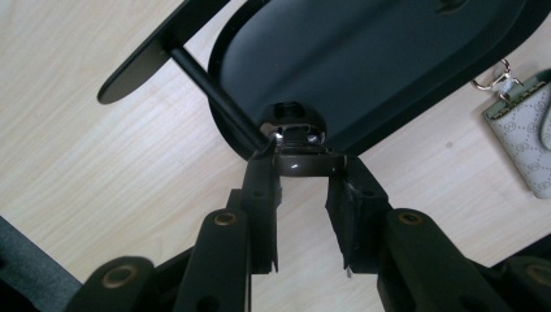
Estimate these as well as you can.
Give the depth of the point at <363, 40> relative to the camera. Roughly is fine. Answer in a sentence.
From where the picture was taken, the point at <363, 40> is about 24 cm away.
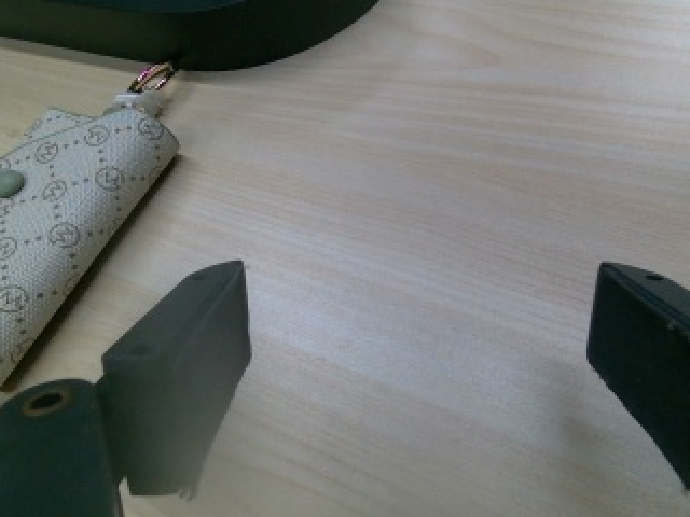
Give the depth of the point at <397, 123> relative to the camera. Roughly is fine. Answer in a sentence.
From where the picture was taken, the point at <397, 123> is about 18 cm away.
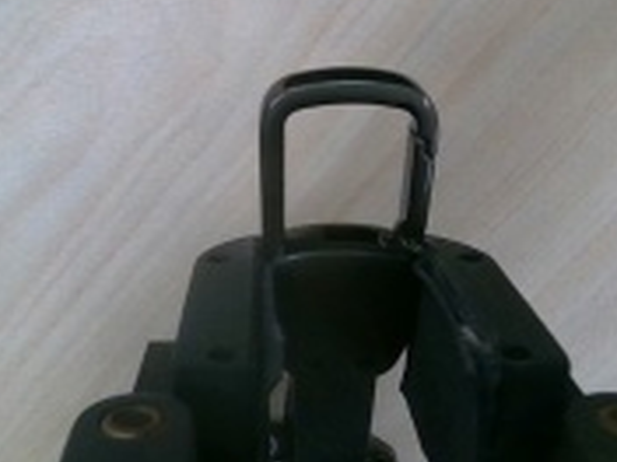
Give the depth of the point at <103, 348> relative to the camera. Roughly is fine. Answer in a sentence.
From where the picture was taken, the point at <103, 348> is about 16 cm away.
